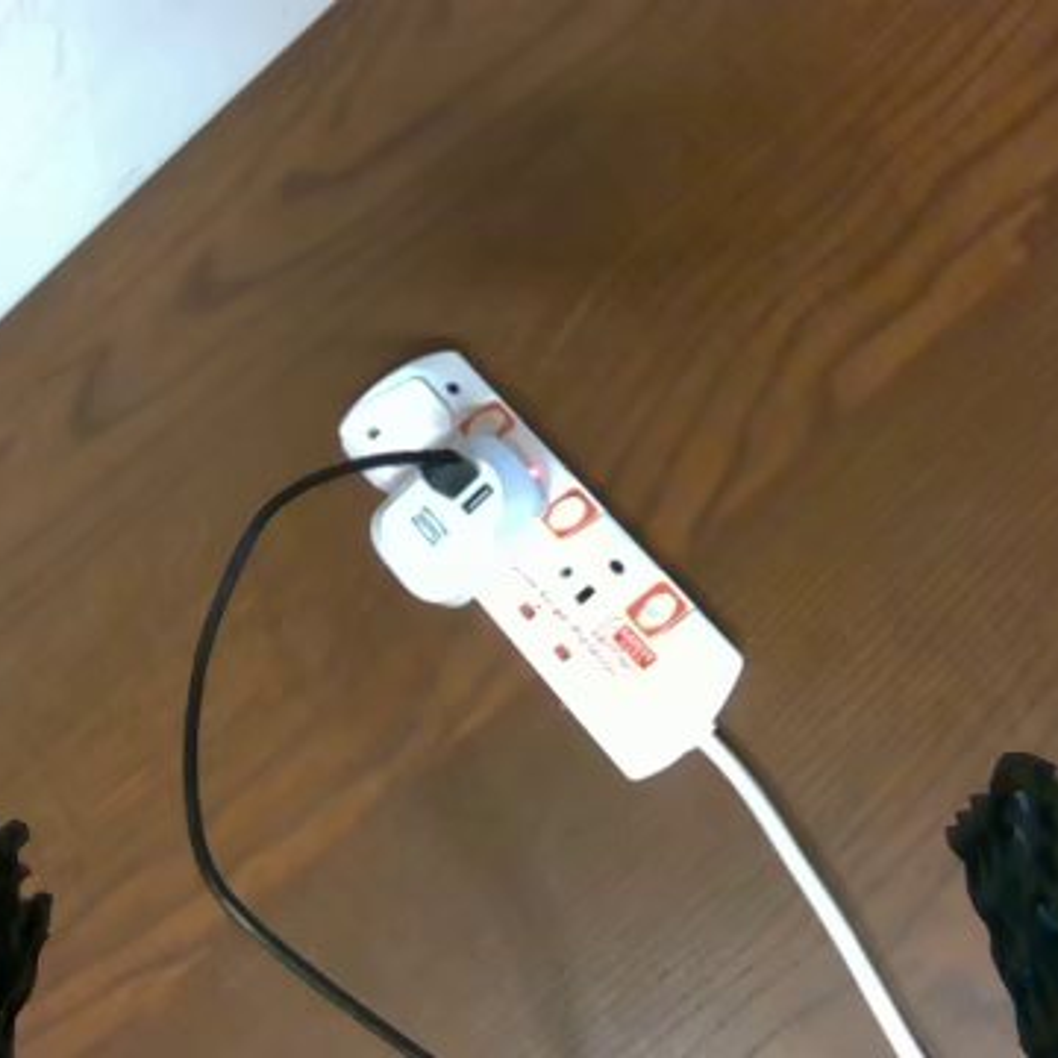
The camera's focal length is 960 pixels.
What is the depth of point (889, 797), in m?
0.369
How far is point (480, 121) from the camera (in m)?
0.485
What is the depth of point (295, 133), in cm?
51.4
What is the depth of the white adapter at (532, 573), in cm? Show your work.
Physical size ≈ 20.7 cm
Edge pixels: (362, 397), (697, 744)
Apparent size = sqrt((697 - 362)^2 + (744 - 397)^2) = 482 px
Depth = focal length * physical size / apparent size = 960 * 20.7 / 482 = 41.2 cm
